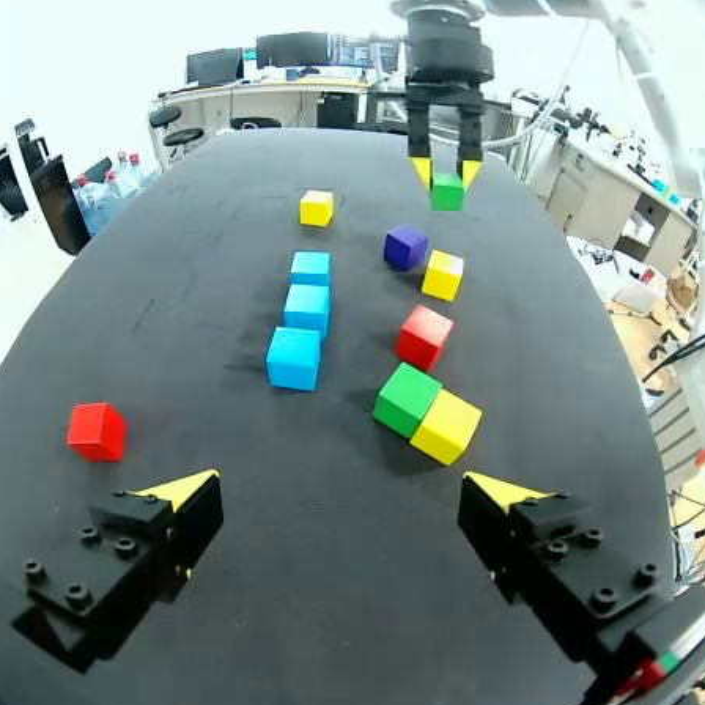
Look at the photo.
i want the blue cube at [295, 350] where the yellow cube at [447, 427] is. how far left/right, up/down and forward/back in camera terms?
Right: 9.1 centimeters; down: 4.5 centimeters; back: 2.8 centimeters.
Is the blue cube at [295, 350] too wide to fit in a gripper that opens to 6 centimeters? True or false?
False.
The blue cube at [295, 350] is the destination. Which way should the red cube at [427, 329] be pushed: left or right?
Left.
Direction check: does moving the blue cube at [295, 350] to the green cube at [406, 397] mean going left or right in the image?
Right.
Does the green cube at [406, 397] have a width below 5.4 centimeters? True or false?
True.
